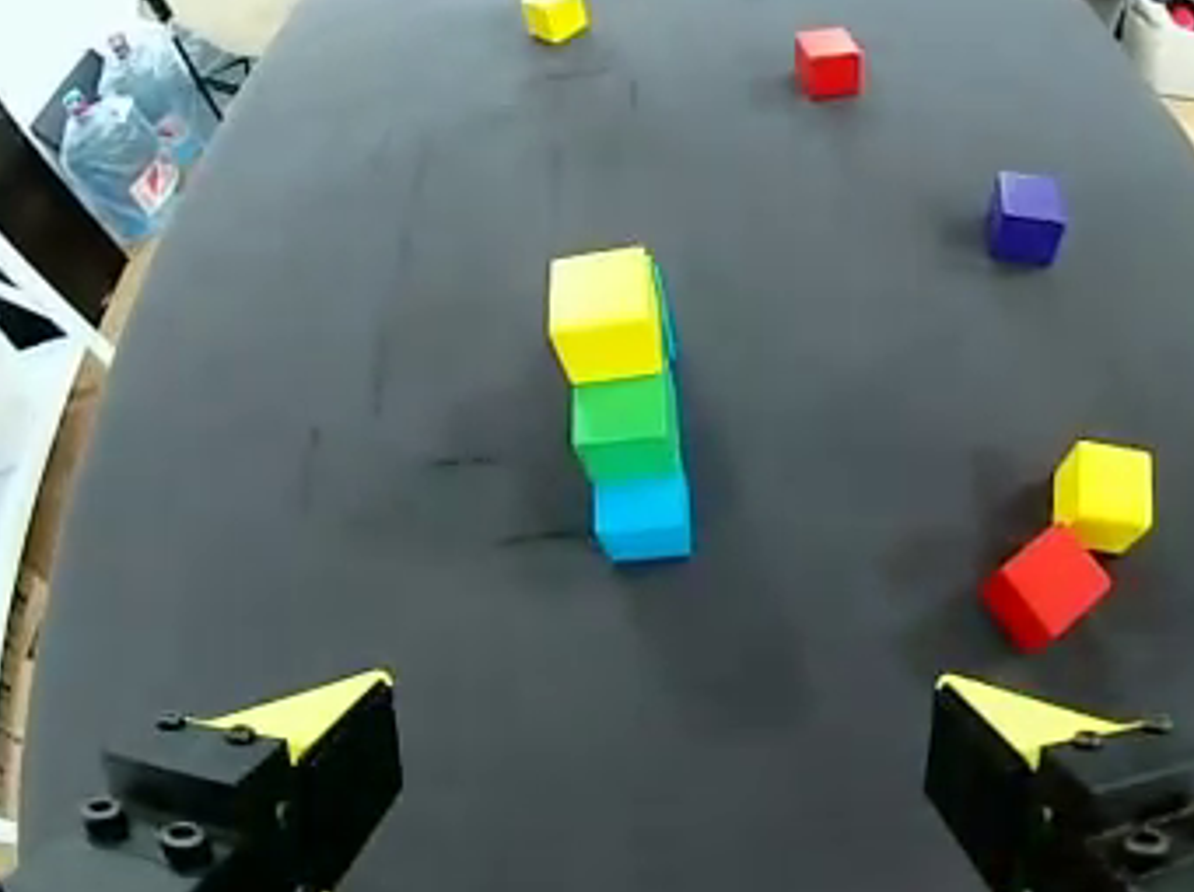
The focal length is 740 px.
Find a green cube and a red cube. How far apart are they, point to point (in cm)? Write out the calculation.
Green cube: pixel (621, 418), depth: about 23.1 cm
Red cube: pixel (1052, 585), depth: about 21.4 cm
Difference in the image plane: about 15.1 cm
Depth difference = 23.1 - 21.4 = 1.7 cm
Total distance = sqrt(difference in the image plane^2 + depth difference^2) = sqrt(15.1^2 + 1.7^2) = 15.2 cm
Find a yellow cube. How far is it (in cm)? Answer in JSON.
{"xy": [1104, 487], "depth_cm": 22.6}
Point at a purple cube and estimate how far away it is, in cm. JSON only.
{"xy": [1027, 218], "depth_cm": 29.0}
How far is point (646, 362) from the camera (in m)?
0.231
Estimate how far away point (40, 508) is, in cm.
128.0
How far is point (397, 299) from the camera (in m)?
0.357
